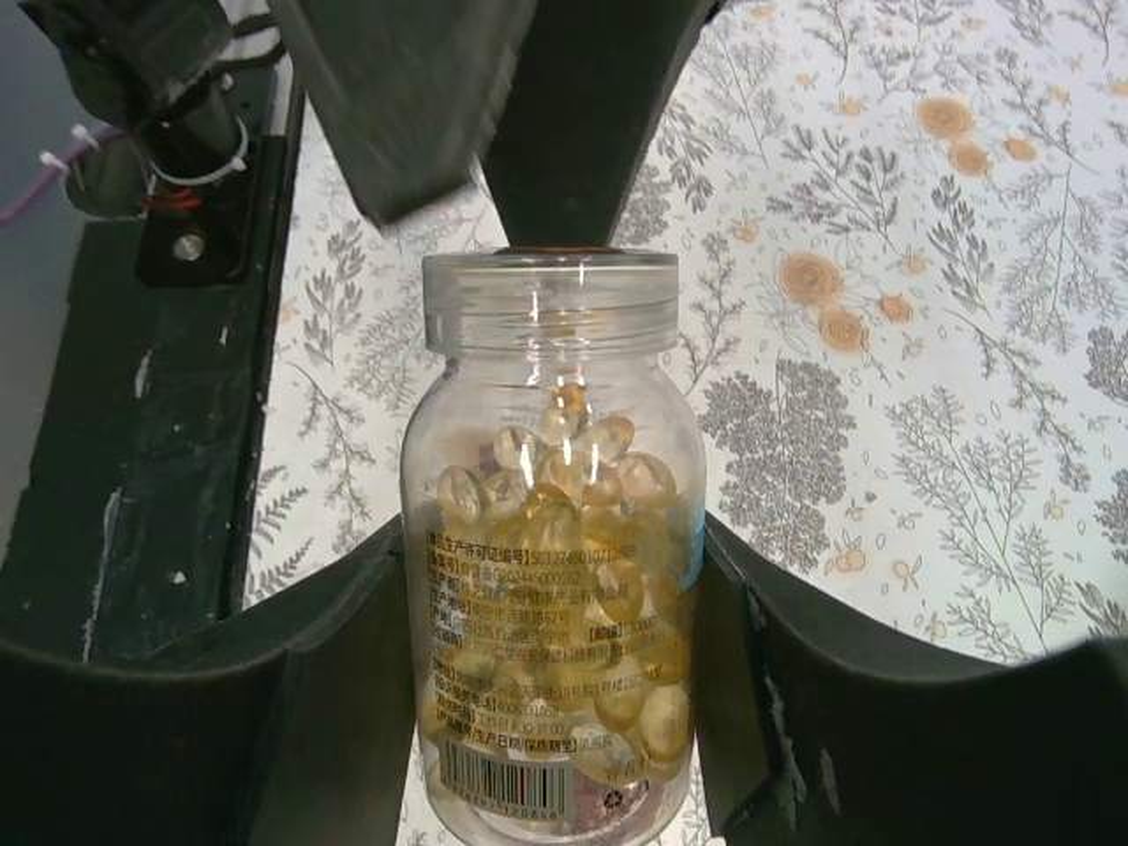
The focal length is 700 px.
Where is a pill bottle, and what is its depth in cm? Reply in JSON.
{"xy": [554, 457], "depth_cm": 9.5}
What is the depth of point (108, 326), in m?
0.427
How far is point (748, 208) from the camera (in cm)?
45.9
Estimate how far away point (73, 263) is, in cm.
44.6
